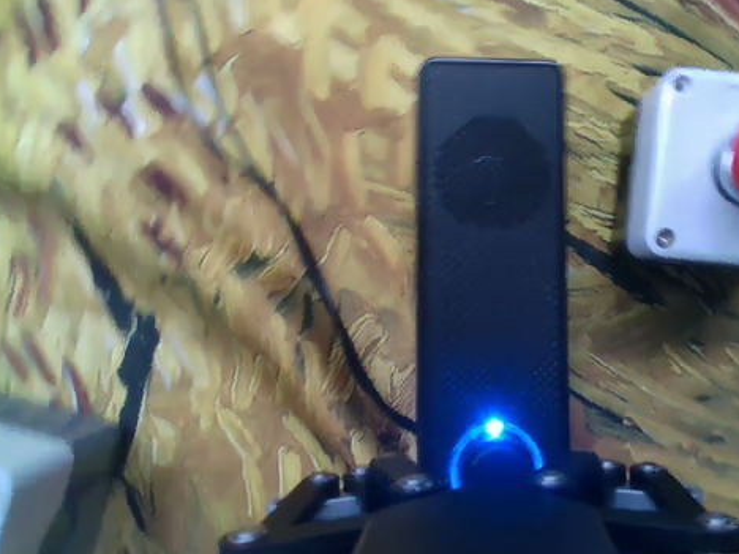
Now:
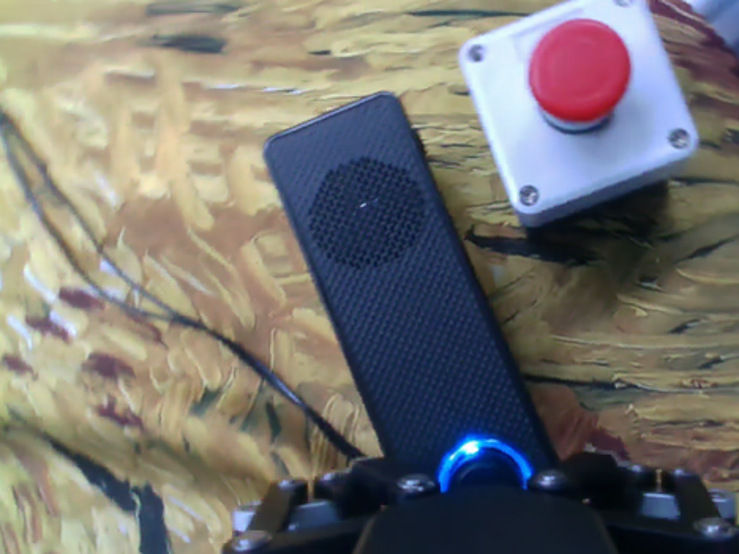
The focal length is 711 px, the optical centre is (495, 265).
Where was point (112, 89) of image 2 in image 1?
out of view
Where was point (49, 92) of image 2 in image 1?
out of view
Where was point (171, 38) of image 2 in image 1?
out of view
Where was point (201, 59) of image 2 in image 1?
out of view
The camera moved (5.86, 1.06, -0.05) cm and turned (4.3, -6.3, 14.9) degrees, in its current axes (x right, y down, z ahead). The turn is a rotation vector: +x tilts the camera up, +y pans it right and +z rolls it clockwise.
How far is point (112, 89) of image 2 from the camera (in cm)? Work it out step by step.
Same point in image 1: out of view, so can't triangulate
Depth ≈ 34.7 cm
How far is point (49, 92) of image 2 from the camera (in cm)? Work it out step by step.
Same point in image 1: out of view, so can't triangulate
Depth ≈ 35.0 cm
